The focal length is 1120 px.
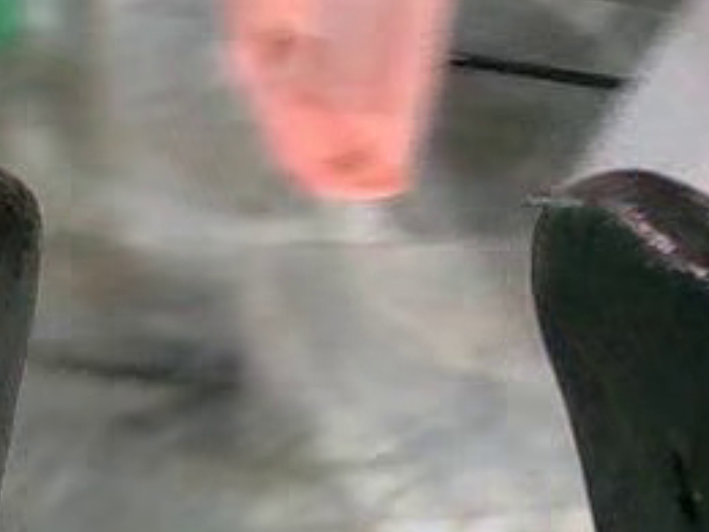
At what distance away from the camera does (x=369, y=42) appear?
84.9 centimetres

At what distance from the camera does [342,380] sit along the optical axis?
3.457ft

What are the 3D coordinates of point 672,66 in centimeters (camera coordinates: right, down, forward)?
(29.6, -18.9, 107.4)

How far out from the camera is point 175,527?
3.005 ft

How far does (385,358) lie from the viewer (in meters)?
1.086

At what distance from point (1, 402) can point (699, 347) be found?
0.178 ft

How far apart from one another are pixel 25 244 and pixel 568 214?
0.048 meters

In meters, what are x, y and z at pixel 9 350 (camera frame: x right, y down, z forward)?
(-0.030, 0.007, 0.094)

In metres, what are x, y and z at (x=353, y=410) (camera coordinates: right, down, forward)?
(-0.003, 0.130, 1.035)

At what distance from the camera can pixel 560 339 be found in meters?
0.105

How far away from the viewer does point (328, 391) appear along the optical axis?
104.2 centimetres

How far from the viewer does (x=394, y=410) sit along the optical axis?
1.047 metres

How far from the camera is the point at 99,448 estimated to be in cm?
94.0

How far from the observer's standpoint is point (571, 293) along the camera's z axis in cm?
10.1
